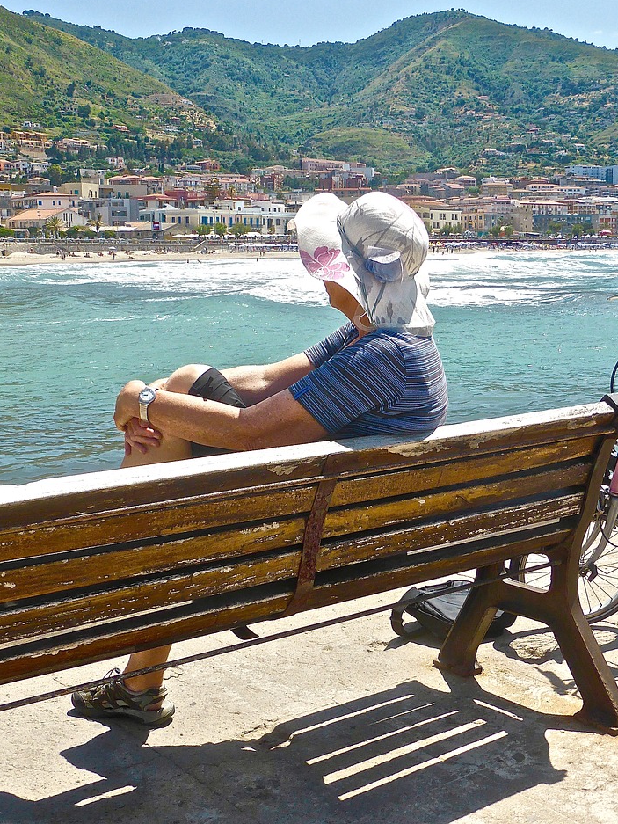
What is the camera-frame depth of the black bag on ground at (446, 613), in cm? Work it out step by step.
Edge pixels: (390, 619), (515, 615)
Physical span across the view: about 36.7 cm
Apparent span = sqrt((515 - 390)^2 + (619 - 615)^2) = 125 px
Focal length: about 1030 px
Distance = focal length * physical span / apparent span = 1030 * 36.7 / 125 = 302.4 cm
